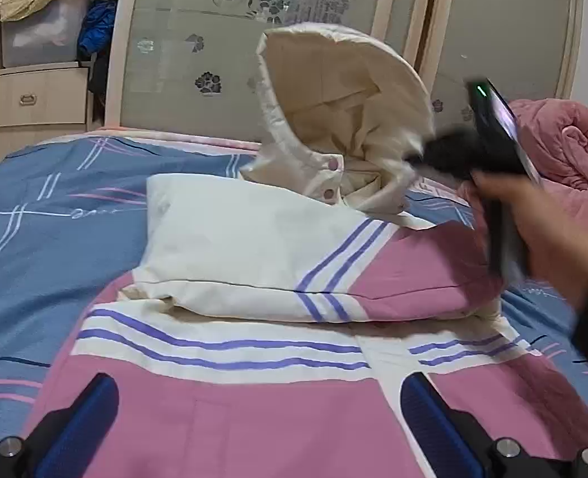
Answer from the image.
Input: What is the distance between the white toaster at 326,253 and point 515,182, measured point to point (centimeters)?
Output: Not in this picture
Input: Which one is more in the foreground, point 306,219 or point 142,275?
Output: Point 142,275
